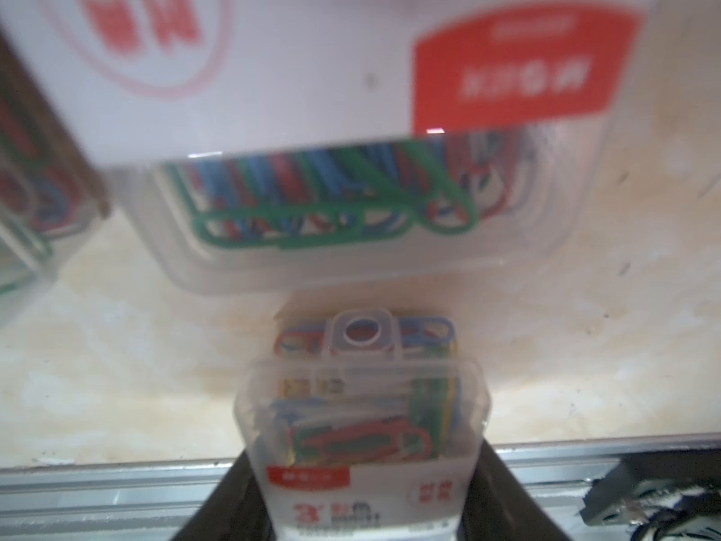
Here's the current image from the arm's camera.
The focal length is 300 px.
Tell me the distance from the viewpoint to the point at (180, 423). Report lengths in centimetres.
10.8
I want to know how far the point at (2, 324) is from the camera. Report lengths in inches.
3.0
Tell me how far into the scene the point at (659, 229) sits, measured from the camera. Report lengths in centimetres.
6.9
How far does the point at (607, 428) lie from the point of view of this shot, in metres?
0.127
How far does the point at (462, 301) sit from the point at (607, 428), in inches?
4.2
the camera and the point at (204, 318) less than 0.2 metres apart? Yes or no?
yes
